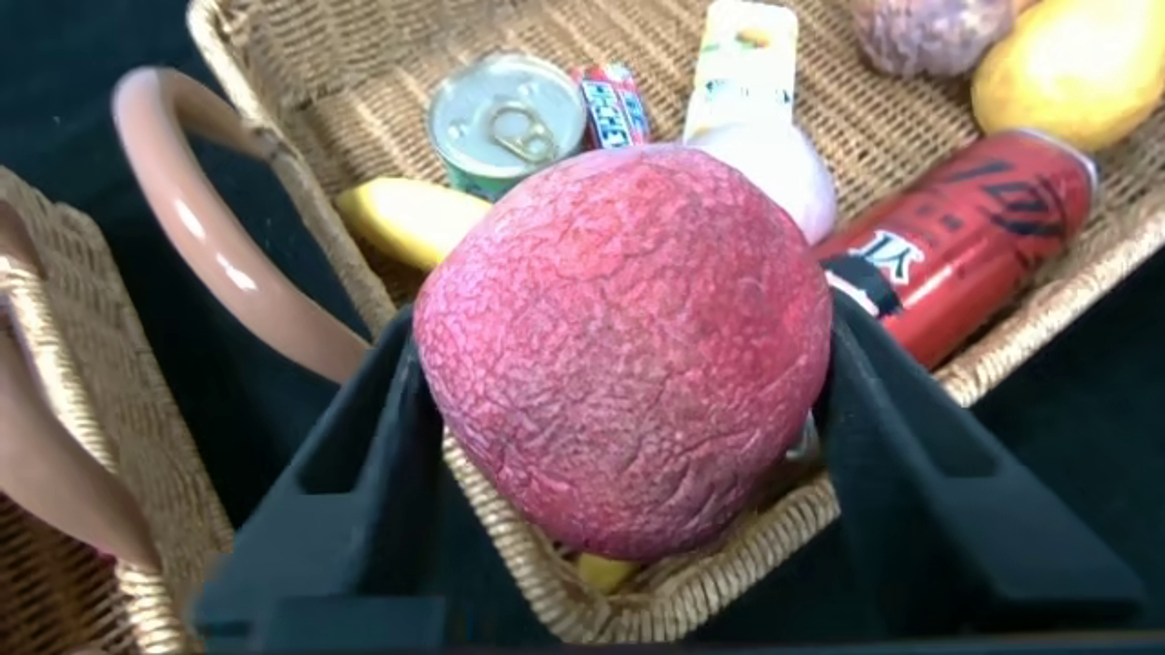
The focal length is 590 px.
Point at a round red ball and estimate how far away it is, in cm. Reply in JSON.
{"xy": [627, 346], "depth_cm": 8.0}
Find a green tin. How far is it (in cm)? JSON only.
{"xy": [506, 120], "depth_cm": 23.1}
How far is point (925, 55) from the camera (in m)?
0.25
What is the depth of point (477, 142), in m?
0.23
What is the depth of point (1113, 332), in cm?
24.3
